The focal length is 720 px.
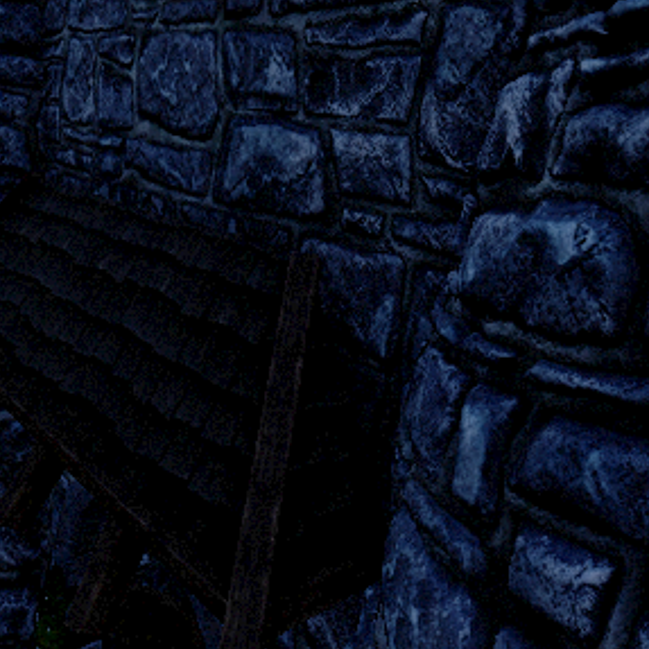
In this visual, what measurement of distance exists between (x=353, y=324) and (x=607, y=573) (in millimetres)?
2045

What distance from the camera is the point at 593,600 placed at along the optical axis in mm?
2270

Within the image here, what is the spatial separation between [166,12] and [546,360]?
4191 millimetres

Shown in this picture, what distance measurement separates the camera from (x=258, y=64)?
441cm

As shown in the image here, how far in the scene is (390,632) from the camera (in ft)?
10.4

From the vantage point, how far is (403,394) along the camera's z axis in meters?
3.74

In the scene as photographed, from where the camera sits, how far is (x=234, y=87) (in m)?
4.65

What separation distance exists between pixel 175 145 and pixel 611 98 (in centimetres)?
374

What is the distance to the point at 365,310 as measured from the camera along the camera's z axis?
155 inches

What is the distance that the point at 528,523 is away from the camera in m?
2.49

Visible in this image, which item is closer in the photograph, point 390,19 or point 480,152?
point 480,152

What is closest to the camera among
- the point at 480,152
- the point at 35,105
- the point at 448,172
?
the point at 480,152

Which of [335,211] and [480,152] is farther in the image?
[335,211]

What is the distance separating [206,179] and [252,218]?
610 millimetres

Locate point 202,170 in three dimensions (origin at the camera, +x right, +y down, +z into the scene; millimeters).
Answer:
(-842, -1102, 5080)

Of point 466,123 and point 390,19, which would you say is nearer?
point 466,123

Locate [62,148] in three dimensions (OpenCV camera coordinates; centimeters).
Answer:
(-247, -172, 701)

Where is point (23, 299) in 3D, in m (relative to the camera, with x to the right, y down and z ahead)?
(-2.32, -0.26, 6.04)

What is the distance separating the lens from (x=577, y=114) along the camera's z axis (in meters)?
2.36

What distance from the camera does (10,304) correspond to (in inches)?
243

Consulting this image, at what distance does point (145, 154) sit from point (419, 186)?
9.72ft

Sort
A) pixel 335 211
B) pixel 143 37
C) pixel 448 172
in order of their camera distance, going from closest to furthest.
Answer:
pixel 448 172, pixel 335 211, pixel 143 37

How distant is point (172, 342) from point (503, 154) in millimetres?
2399
